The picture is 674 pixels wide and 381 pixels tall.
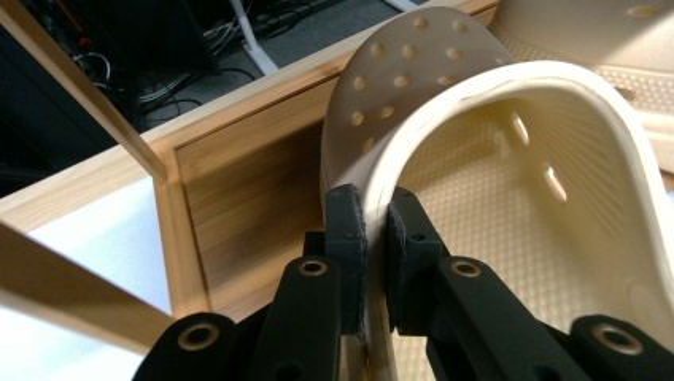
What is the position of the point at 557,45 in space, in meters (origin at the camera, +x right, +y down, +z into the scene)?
(0.135, -0.088, 0.208)

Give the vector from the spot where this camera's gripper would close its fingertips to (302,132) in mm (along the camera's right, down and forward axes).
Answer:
(-35, -50, 148)

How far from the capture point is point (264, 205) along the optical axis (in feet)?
0.738

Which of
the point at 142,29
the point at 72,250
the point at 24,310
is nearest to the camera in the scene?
the point at 24,310

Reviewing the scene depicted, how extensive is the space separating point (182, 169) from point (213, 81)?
1456mm

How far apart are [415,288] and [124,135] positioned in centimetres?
21.9

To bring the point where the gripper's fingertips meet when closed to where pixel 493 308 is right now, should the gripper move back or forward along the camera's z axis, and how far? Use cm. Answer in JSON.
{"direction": "back", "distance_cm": 5.2}

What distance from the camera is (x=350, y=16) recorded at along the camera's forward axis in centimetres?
173.8

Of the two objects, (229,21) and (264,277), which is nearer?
(264,277)

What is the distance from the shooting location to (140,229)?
238 mm

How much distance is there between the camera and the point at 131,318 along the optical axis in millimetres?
132

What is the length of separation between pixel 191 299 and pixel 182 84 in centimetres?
162.9

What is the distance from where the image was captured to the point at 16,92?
109.1 cm

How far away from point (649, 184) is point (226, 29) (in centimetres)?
181.6

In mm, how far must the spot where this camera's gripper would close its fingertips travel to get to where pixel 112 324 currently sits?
99

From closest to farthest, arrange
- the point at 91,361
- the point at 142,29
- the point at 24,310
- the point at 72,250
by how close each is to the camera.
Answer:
1. the point at 24,310
2. the point at 91,361
3. the point at 72,250
4. the point at 142,29

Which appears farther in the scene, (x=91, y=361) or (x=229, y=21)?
(x=229, y=21)

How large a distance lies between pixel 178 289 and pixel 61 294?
0.095 metres

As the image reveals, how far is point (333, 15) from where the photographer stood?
1774 millimetres

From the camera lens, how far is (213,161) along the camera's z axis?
260 mm

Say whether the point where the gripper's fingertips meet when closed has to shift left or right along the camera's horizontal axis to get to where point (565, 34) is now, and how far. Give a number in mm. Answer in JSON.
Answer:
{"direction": "right", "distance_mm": 128}

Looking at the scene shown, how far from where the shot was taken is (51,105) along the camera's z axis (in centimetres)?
115.4

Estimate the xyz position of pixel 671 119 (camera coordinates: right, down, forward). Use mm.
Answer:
(187, -39, 190)

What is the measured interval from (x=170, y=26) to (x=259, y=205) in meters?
1.462

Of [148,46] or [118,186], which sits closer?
[118,186]

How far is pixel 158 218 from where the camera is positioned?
235 mm

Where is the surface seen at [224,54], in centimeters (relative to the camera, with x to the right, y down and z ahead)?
(-53.3, -65.2, 165.3)
